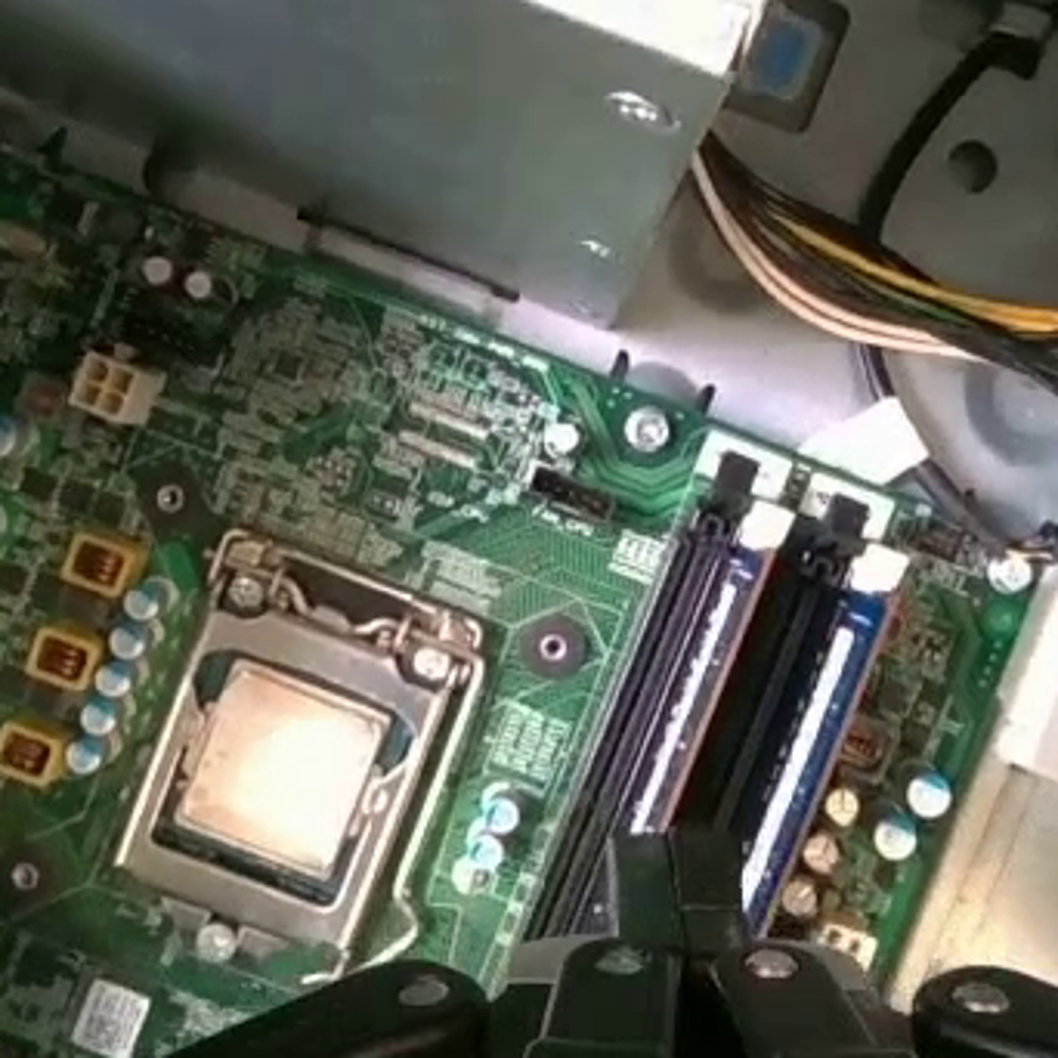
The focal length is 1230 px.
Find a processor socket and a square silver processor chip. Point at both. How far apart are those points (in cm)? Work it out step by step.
Processor socket: pixel (326, 691), depth ≈ 22.0 cm
Square silver processor chip: pixel (276, 784), depth ≈ 22.0 cm
Offset in the image plane ≈ 1.9 cm
Depth offset = 22.0 − 22.0 = 0.0 cm
Total distance = √(offset in the image plane² + depth offset²) = √(1.9² + 0.0²) = 1.9 cm
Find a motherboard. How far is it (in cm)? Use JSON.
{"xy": [221, 632], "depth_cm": 21.9}
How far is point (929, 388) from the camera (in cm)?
23.4
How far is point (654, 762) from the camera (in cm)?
21.6
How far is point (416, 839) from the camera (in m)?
0.223
